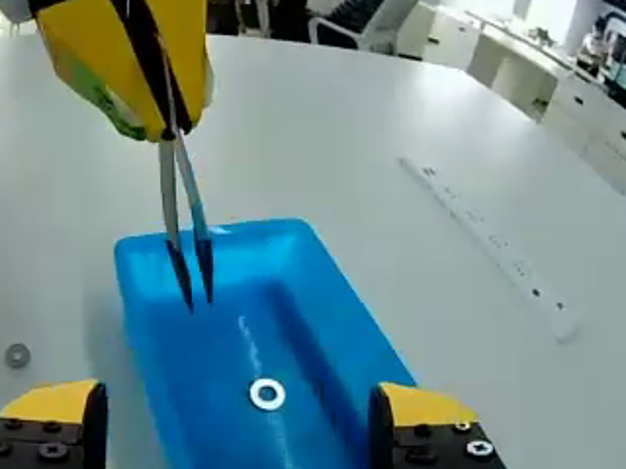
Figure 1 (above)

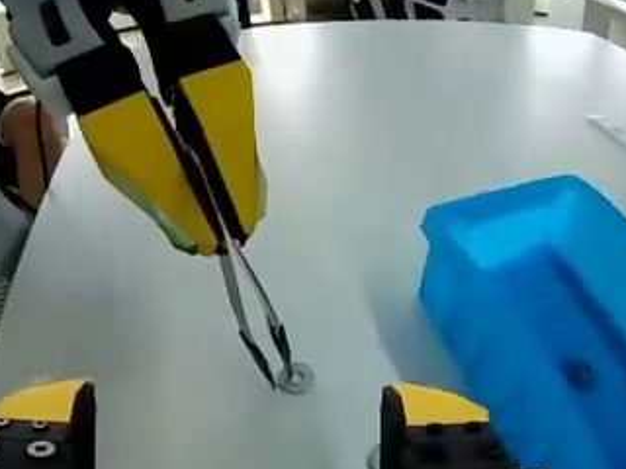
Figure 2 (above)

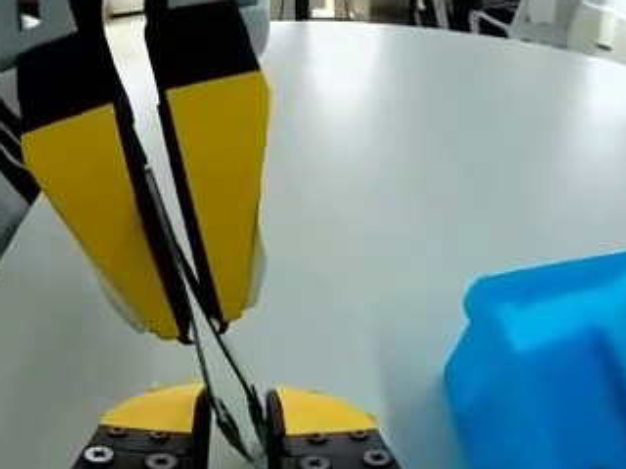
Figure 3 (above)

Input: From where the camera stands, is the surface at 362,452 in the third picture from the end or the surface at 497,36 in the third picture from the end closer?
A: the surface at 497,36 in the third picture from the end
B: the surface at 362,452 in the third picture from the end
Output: B: the surface at 362,452 in the third picture from the end
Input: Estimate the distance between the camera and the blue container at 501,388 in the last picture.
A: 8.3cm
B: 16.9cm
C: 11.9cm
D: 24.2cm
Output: C: 11.9cm
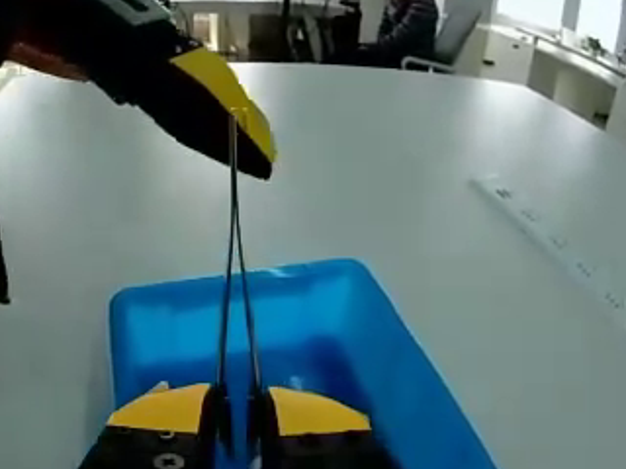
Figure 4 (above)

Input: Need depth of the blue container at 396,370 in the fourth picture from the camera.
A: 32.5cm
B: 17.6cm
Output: B: 17.6cm
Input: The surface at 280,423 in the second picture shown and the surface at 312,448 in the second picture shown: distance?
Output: 1.8cm
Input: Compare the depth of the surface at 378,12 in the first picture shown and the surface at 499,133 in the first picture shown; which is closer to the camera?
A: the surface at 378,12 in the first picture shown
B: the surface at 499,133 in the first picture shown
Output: B: the surface at 499,133 in the first picture shown
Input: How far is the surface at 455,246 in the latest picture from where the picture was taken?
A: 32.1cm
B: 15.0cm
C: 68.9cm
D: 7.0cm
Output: A: 32.1cm
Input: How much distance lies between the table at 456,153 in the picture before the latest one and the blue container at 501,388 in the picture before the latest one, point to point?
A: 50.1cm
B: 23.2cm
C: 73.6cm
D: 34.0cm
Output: B: 23.2cm
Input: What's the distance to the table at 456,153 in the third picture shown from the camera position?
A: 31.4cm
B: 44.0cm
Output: A: 31.4cm
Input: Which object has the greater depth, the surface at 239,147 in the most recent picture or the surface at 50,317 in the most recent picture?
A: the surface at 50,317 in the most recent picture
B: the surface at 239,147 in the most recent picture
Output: A: the surface at 50,317 in the most recent picture
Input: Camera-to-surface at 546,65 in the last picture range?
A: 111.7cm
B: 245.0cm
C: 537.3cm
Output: B: 245.0cm
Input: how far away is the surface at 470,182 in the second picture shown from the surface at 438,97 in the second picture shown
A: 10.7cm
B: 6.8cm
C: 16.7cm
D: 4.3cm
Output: C: 16.7cm
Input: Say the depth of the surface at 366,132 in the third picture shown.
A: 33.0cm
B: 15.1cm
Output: A: 33.0cm
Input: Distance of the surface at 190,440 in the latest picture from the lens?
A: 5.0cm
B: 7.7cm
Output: B: 7.7cm
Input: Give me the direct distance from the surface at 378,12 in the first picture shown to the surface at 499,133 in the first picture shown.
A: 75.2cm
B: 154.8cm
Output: B: 154.8cm
